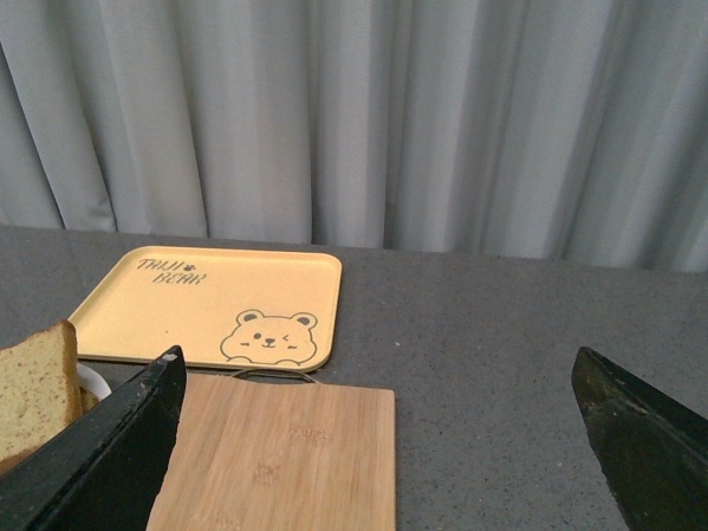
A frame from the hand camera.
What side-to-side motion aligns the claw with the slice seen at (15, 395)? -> That's 25.4 cm left.
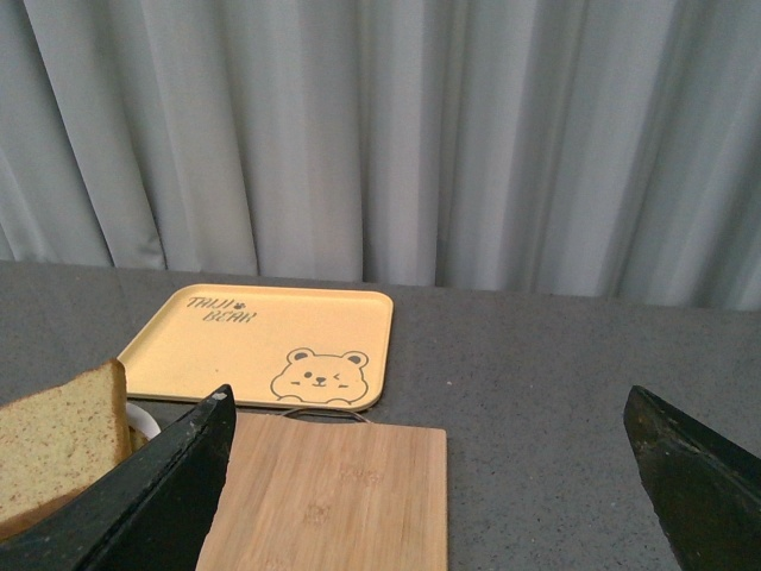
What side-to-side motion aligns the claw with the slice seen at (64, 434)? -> That's 25.3 cm left.
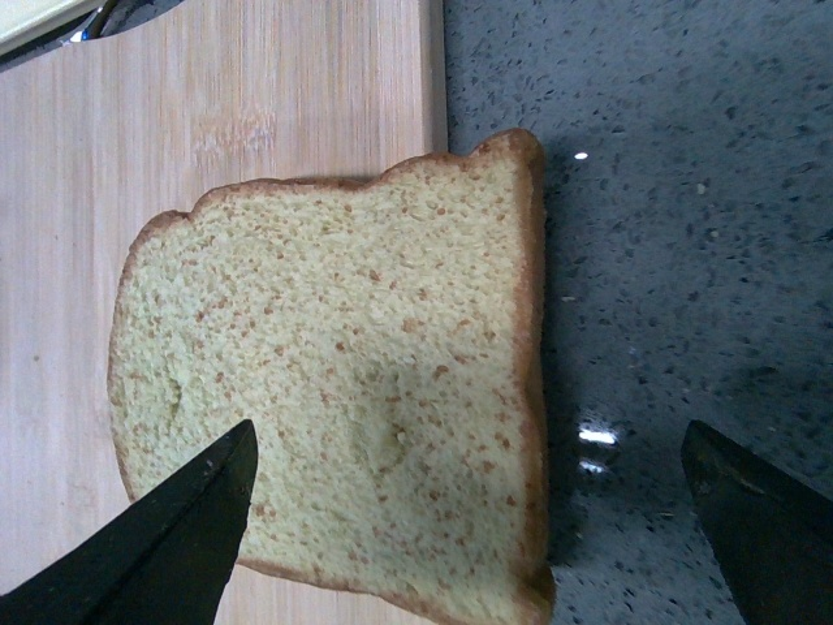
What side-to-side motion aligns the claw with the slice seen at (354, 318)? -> That's 2.4 cm left.
